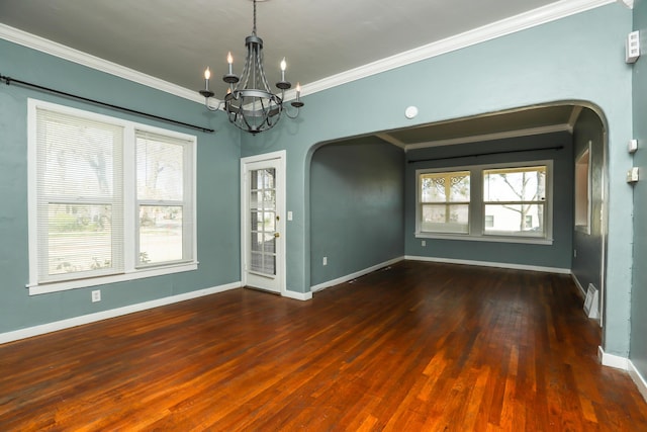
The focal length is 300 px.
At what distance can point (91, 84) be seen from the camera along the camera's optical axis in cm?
321

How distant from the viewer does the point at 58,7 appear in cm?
241

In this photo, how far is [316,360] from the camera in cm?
244

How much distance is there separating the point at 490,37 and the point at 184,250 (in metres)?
4.26

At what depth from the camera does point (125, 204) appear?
3.48 meters

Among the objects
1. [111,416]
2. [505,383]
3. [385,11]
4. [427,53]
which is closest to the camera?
[111,416]

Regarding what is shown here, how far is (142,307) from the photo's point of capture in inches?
143

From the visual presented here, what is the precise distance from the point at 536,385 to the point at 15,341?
14.4 feet

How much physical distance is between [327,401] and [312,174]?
3.12m

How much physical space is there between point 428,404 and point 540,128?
613cm

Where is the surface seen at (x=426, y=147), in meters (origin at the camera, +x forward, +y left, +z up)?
(7.14, -2.47, 1.66)

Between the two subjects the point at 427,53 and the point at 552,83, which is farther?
the point at 427,53

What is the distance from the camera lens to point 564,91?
238 centimetres

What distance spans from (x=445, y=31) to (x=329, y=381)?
10.4ft

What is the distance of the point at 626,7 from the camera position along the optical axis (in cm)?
221

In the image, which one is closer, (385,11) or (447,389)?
(447,389)

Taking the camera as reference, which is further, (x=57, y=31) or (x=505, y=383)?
(x=57, y=31)

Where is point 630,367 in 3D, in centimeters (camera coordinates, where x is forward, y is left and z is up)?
(217, -224, -111)

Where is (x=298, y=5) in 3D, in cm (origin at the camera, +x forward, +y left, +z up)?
(239, 20, 170)

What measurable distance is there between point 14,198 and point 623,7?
532 centimetres

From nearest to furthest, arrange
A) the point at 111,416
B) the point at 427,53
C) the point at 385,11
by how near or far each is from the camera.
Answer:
the point at 111,416
the point at 385,11
the point at 427,53

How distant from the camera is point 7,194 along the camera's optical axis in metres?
2.71

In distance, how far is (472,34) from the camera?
274 centimetres
